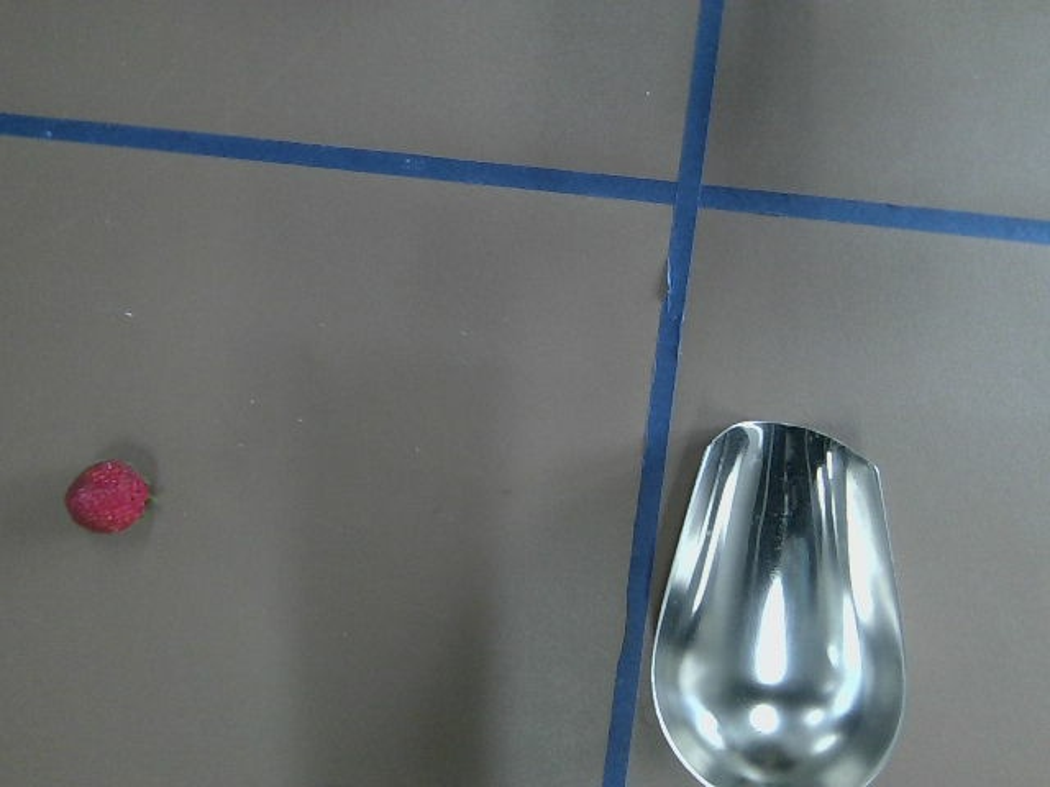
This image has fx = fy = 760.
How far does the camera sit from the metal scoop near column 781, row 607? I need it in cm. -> The camera is 31.1cm from the metal scoop near column 781, row 607.
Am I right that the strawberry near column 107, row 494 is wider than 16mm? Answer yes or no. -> Yes.
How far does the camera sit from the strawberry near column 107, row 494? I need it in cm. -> About 31.8cm from the camera.
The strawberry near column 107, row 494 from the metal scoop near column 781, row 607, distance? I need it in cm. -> Around 28.4cm, point to point.
